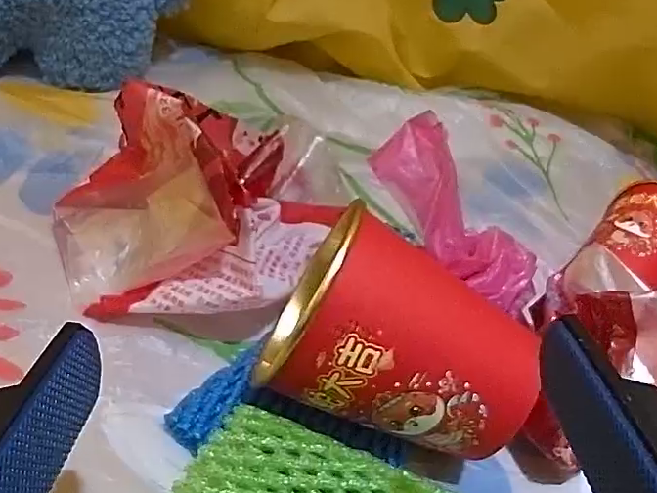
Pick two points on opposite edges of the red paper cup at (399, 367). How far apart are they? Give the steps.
Actual size ≈ 5.6 cm
Edge pixels: (364, 423), (457, 278)
Size in the image = √((457 - 364)² + (423 - 278)²) = 172 px
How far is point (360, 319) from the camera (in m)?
0.17
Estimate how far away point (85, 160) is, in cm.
28.7
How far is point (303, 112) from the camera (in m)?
0.39
